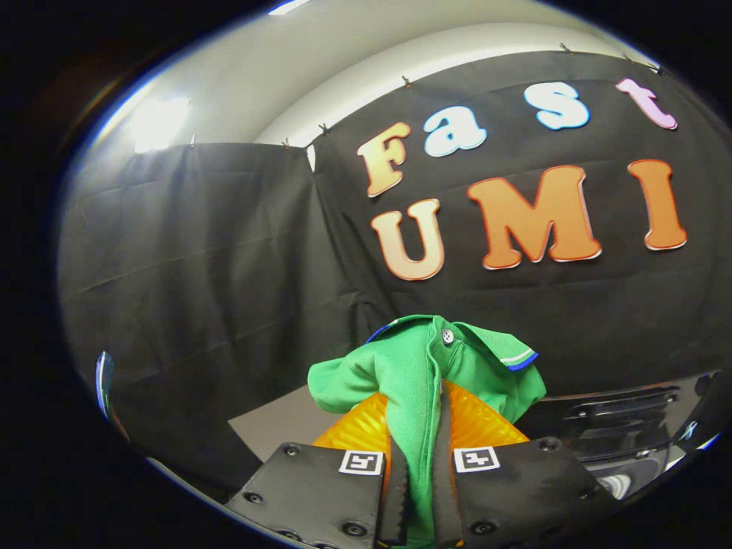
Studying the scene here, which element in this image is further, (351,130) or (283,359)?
(351,130)

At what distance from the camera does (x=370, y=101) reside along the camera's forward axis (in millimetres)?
1070

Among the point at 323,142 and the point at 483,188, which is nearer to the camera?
the point at 483,188

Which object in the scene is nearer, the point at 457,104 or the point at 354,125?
the point at 457,104

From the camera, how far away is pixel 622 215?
0.392 meters

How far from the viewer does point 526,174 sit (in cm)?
60.2

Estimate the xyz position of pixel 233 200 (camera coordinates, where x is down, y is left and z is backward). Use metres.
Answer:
(-0.398, 0.652, -1.032)

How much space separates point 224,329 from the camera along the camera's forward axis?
2.825ft

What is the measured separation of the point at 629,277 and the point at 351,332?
121.5 centimetres

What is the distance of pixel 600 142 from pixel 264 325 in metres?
1.447

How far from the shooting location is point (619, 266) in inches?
16.72

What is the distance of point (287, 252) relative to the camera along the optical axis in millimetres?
1140

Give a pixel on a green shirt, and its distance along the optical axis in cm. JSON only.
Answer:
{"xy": [397, 366], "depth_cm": 12.1}

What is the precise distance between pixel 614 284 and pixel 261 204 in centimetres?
145.9

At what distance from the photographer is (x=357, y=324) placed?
50.29 inches

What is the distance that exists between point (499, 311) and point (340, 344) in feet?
2.538

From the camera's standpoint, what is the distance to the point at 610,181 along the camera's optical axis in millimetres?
399

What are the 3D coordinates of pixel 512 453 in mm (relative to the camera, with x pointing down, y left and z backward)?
(67, -42, -49)
